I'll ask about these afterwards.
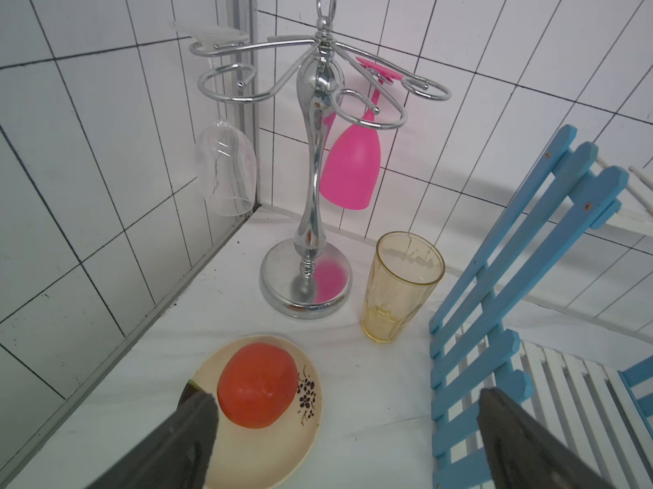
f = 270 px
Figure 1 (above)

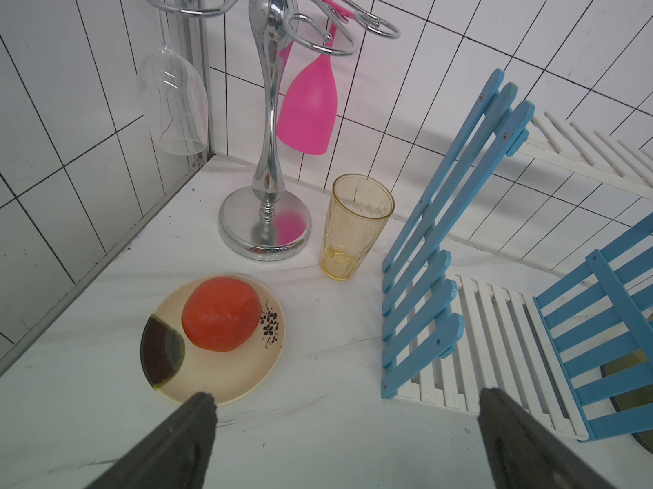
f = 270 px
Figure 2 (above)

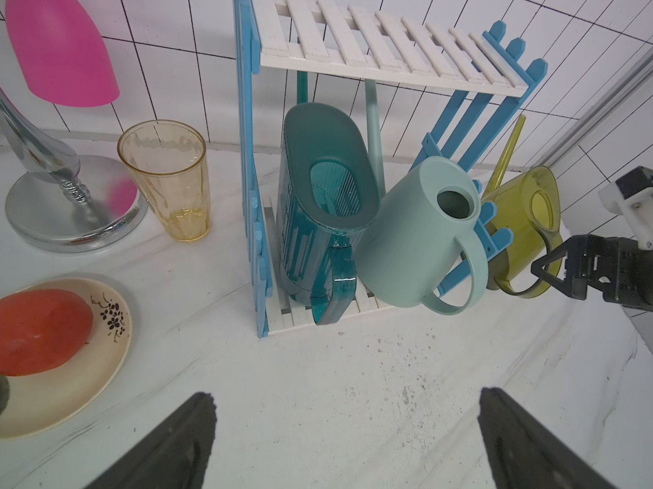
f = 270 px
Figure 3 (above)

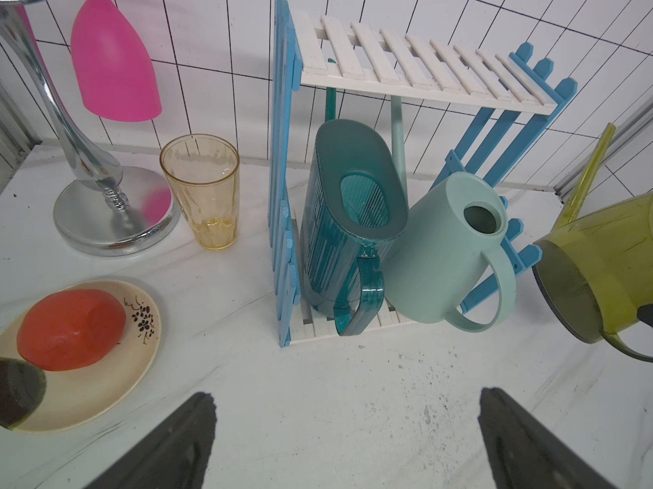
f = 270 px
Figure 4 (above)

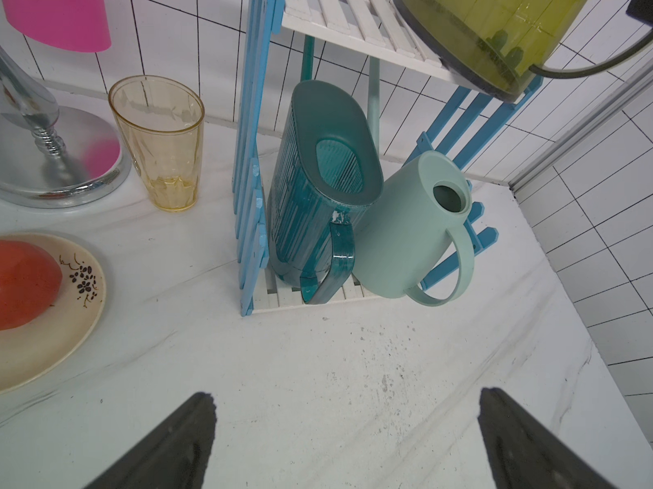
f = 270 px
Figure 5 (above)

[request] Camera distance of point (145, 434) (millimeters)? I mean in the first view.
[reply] 282 mm
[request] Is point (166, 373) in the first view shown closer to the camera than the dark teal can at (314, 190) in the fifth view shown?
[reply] no
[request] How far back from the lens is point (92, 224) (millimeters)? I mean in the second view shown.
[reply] 387 mm
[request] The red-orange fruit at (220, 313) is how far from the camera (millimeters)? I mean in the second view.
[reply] 284 mm
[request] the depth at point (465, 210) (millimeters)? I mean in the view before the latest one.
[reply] 308 mm
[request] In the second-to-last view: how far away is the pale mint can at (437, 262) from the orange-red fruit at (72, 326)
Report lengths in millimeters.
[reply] 381 mm
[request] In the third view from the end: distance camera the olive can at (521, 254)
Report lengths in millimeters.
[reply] 379 mm
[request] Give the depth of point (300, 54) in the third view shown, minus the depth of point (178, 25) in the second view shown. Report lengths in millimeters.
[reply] -220 mm
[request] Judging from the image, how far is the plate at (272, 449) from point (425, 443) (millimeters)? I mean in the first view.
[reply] 174 mm
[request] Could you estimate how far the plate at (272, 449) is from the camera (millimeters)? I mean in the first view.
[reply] 283 mm
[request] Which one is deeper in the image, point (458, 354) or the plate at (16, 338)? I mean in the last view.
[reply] point (458, 354)
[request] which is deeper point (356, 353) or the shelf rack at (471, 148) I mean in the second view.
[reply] point (356, 353)
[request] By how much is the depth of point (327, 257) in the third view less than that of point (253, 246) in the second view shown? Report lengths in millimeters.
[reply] 142 mm
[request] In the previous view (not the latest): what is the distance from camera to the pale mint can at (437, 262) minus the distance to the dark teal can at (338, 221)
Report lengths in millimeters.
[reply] 82 mm
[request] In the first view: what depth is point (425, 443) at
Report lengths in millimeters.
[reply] 312 mm
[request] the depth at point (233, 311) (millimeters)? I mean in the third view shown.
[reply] 368 mm
